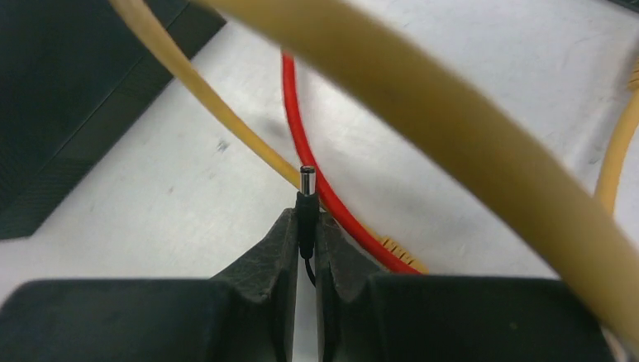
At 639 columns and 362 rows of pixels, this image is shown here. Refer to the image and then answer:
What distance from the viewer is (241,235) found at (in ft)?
0.521

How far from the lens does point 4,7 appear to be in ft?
0.460

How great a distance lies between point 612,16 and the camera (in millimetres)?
145

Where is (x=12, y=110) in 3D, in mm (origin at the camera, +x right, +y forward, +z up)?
(-123, 140, 28)

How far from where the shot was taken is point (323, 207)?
6.03 inches

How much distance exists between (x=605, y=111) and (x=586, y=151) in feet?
0.058

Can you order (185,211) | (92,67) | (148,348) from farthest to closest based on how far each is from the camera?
(185,211) → (92,67) → (148,348)

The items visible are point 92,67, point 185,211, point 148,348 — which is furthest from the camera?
point 185,211

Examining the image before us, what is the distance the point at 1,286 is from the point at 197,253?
101 millimetres

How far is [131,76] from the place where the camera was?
137mm

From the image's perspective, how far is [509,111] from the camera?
14.9cm

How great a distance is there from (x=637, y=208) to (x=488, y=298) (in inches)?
6.23

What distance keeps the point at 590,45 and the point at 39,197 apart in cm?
23.8

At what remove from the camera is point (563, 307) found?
0.033 meters

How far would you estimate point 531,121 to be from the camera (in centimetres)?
14.8

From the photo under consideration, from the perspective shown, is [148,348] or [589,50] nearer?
[148,348]

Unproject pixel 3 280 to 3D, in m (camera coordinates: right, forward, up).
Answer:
(-0.152, 0.169, -0.048)

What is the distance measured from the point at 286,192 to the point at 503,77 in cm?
10.3

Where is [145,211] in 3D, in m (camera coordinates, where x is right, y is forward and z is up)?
(-0.079, 0.163, -0.014)

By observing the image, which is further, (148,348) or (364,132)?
(364,132)

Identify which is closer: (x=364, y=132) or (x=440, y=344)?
(x=440, y=344)

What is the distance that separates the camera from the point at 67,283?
0.109ft

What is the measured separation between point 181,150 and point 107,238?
0.177 ft
